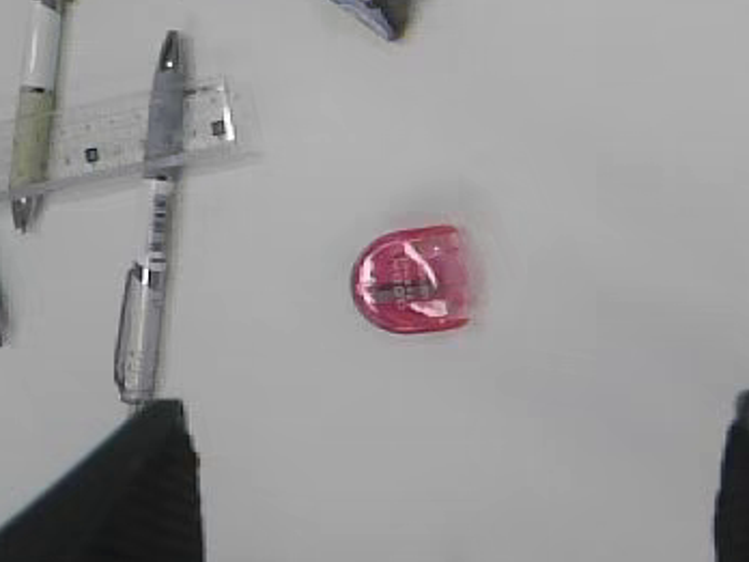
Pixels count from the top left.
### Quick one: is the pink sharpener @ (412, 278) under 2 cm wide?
no

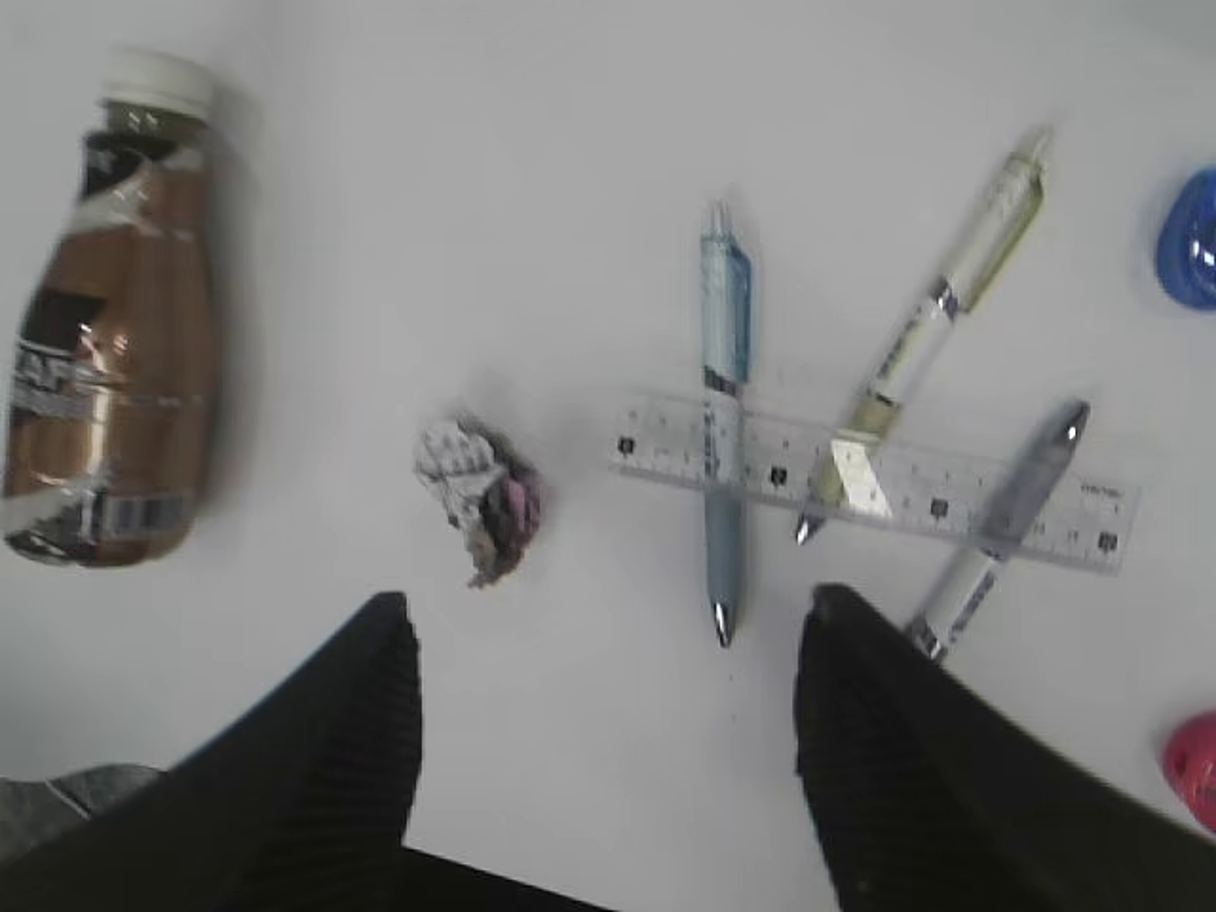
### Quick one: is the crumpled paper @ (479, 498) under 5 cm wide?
yes

